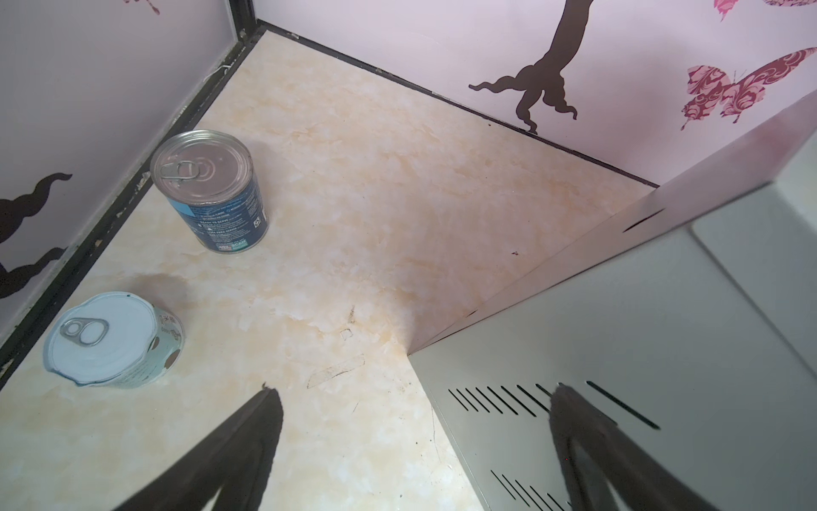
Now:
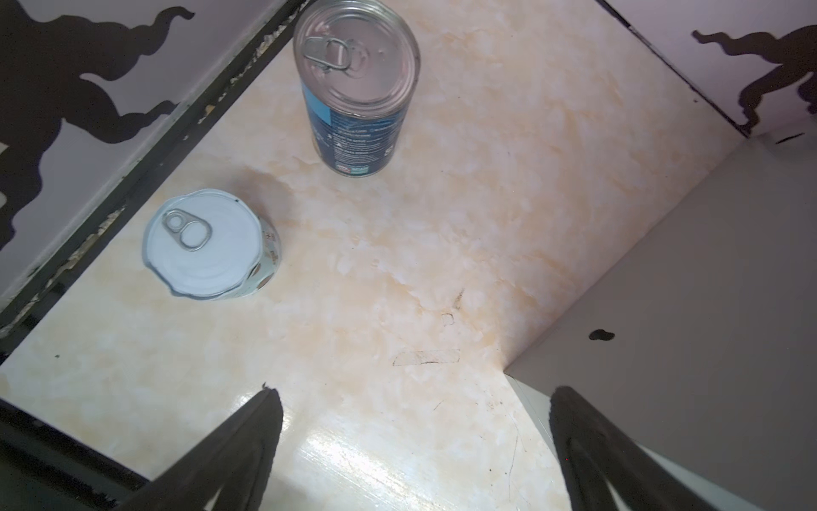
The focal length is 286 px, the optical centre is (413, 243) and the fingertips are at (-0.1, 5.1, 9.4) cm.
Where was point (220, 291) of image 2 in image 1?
[123, 370]
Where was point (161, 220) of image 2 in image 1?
[59, 331]
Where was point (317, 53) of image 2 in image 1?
[171, 173]
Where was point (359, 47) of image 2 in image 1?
[201, 160]
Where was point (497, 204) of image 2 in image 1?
[364, 235]
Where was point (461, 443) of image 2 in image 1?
[385, 430]
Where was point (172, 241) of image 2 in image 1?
[72, 344]
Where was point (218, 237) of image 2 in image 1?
[115, 328]
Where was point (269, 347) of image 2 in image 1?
[187, 415]
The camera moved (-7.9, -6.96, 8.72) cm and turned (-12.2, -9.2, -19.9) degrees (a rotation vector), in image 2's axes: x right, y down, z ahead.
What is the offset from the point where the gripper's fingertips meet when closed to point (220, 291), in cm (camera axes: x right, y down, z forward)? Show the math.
In image 1: (123, 370)
Lens distortion: small, but non-square pixels can throw off triangulation
Depth by eye ~ 20.0 cm
Right of the camera ~ -13.5 cm
Down from the camera ~ 3.2 cm
From the fingertips = (right, down, depth) - fingertips = (-13.5, 3.2, 20.0) - (-0.1, 5.1, 9.4) = (-13.4, -1.9, 10.6) cm
If I closed now, would that point be between the fingertips? no
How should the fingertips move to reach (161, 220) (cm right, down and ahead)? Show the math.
In image 1: (59, 331)
Lens distortion: small, but non-square pixels can throw off triangulation
Depth by eye ~ 19.8 cm
Right of the camera = (x - centre x) * depth / focal length = (161 - 413) * 19.8 / 286 = -17.4 cm
Down from the camera = (y - centre y) * depth / focal length = (220 - 243) * 19.8 / 286 = -1.6 cm
From the fingertips = (right, down, depth) - fingertips = (-17.4, -1.6, 19.8) - (-0.1, 5.1, 9.4) = (-17.3, -6.7, 10.4) cm
If I closed now, would that point be between the fingertips? no
